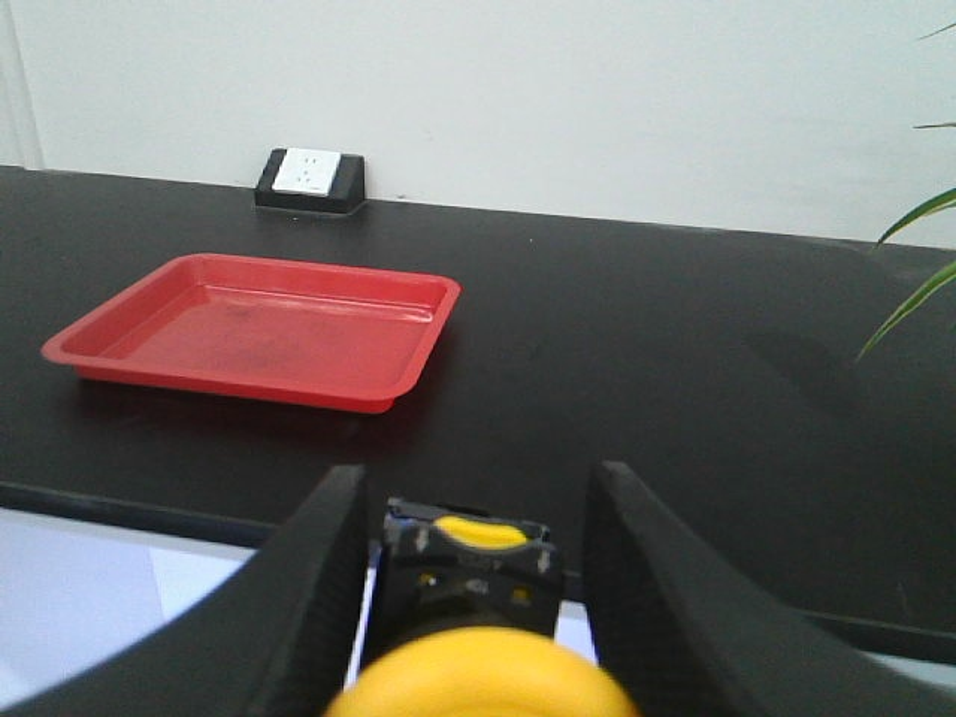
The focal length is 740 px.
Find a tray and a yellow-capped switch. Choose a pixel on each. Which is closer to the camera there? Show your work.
Tray: pixel (239, 392), depth ≈ 63.0 cm
Yellow-capped switch: pixel (477, 680), depth ≈ 12.2 cm
Depths: 12.2 < 63.0
Closer to the camera: yellow-capped switch
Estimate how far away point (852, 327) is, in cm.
82.1
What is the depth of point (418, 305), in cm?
82.1
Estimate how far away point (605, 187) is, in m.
1.12
